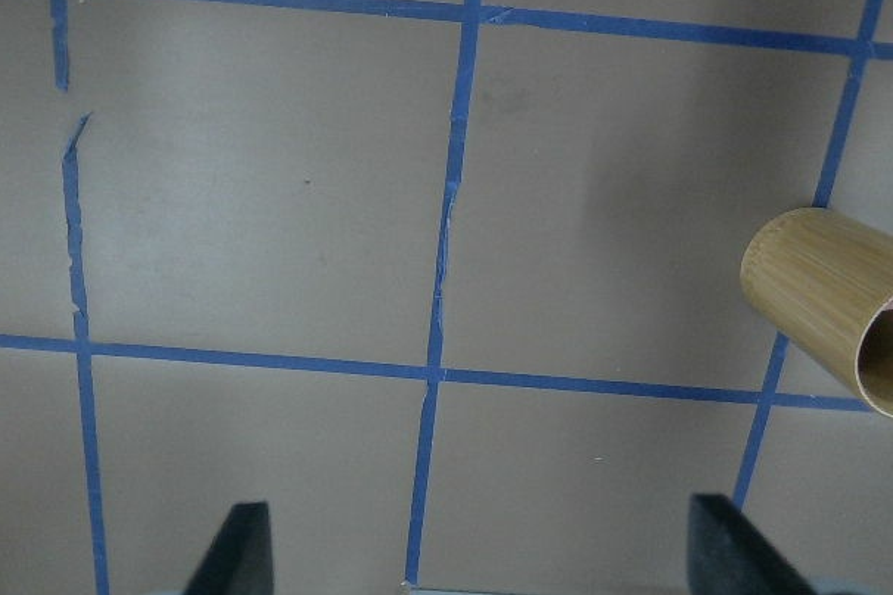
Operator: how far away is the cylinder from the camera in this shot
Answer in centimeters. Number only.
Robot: 38.4
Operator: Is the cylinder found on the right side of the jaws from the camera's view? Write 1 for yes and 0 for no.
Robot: 1
